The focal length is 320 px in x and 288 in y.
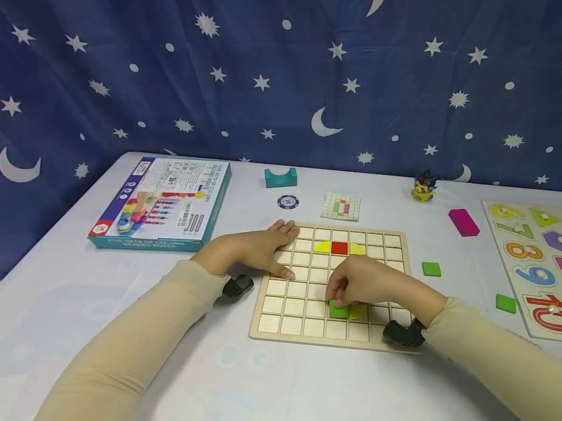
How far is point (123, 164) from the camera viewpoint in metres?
0.68

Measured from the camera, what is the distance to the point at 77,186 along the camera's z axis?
2.023 feet

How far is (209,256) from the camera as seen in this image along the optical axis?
0.39 metres

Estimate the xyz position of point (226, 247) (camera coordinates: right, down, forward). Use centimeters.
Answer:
(-6.7, 5.2, 40.7)

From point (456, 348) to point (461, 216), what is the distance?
336 millimetres

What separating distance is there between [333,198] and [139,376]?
16.72 inches

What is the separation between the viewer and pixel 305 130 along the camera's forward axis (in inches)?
23.85

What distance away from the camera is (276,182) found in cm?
62.4

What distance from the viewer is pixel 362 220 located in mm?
558

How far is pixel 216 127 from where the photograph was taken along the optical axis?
622mm

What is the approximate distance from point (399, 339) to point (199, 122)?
52.7cm

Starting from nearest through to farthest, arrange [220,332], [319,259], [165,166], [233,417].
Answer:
[233,417] → [220,332] → [319,259] → [165,166]

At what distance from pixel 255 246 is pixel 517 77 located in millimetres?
509

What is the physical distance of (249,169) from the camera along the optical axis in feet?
2.22

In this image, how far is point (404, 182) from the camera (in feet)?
2.10

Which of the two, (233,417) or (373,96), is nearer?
(233,417)

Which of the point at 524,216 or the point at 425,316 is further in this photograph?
the point at 524,216

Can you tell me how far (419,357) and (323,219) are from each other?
280 millimetres

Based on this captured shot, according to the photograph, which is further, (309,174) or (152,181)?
(309,174)

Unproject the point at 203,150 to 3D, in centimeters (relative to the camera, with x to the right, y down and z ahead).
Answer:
(-15.7, -13.6, 67.6)

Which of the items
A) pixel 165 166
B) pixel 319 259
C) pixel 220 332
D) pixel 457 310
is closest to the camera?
pixel 457 310

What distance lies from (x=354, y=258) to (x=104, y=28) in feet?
1.72

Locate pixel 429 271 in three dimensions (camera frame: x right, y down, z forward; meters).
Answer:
(0.233, 0.106, 0.472)
